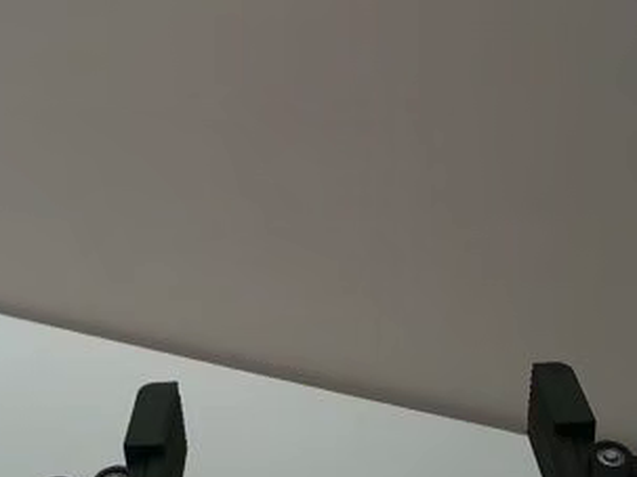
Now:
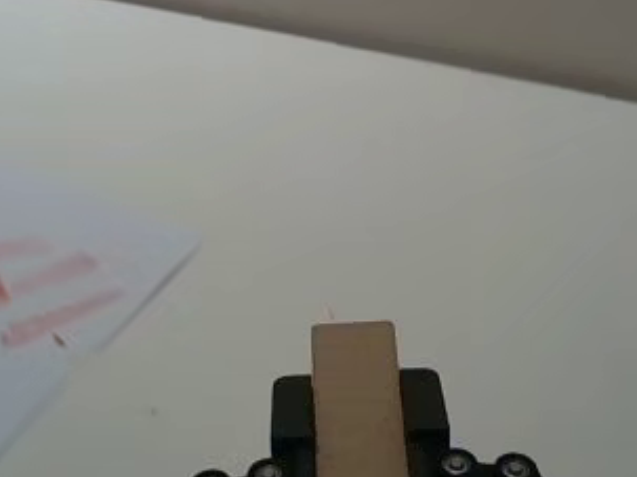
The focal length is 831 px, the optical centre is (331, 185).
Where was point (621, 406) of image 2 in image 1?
out of view
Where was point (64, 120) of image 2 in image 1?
[76, 463]
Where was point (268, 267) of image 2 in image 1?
out of view
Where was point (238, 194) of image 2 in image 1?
out of view
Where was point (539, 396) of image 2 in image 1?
out of view
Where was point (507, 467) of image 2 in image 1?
on the gripper
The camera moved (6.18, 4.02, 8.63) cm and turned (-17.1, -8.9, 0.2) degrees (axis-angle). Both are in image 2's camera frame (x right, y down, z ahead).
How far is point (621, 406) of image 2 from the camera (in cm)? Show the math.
Match in image 1: out of view, so can't triangulate
Depth ≈ 25.4 cm
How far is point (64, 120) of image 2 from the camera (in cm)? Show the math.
Match in image 1: (76, 463)
Lens distortion: small
Without the rotation = (76, 463) rotated by (17.1, 8.9, -0.2) degrees = (222, 201)
Disparity in x = 222 - 64 = 158 px
Pixels from centre = 222 - 331 = -109 px
Depth = (focal length * move right - pixels from centre * move ahead) / disparity = (831 * 6.18 - (-109) * 8.63) / 158 = (5135.58 - (-940.67)) / 158 = 6076.25 / 158 = 38.5 cm
